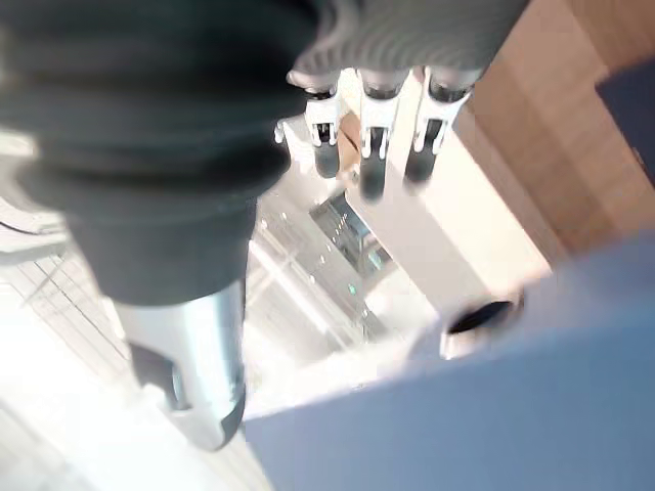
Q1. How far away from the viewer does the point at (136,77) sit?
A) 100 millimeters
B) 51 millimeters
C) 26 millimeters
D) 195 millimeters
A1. B

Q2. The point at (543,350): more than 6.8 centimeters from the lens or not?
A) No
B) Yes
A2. B

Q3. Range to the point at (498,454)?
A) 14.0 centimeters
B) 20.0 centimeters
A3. A

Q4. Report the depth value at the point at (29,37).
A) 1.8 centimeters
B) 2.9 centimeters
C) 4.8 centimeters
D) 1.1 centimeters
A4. C

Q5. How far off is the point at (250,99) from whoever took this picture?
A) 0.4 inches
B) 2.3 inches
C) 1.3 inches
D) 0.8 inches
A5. B

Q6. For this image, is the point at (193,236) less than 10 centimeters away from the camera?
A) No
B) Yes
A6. B

